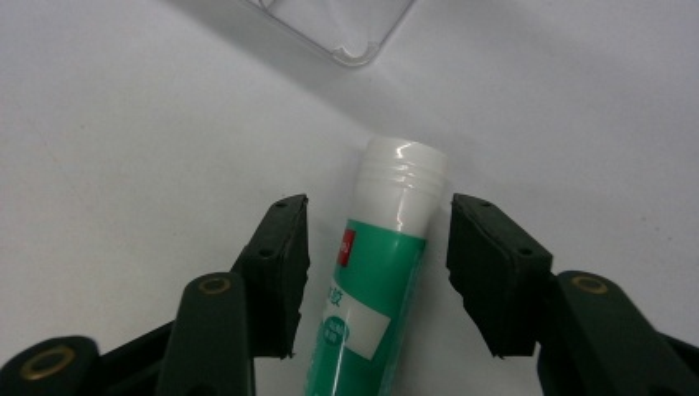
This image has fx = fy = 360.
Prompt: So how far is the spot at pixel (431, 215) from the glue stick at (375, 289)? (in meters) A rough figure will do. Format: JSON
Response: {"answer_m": 0.03}

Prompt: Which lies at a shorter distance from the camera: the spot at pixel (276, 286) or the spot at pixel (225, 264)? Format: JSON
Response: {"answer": "spot at pixel (276, 286)"}

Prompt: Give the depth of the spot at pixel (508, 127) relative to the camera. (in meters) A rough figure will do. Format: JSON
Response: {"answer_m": 0.12}

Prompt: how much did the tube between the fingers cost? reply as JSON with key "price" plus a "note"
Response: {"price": null, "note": "can't tell the price from the photo"}

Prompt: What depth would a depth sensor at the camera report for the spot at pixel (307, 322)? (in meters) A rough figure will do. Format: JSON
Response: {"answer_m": 0.12}

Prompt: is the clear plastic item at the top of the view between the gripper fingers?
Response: No, it's beyond the fingers, at the top edge of the view.

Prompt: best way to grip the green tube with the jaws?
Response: Close gently on both sides

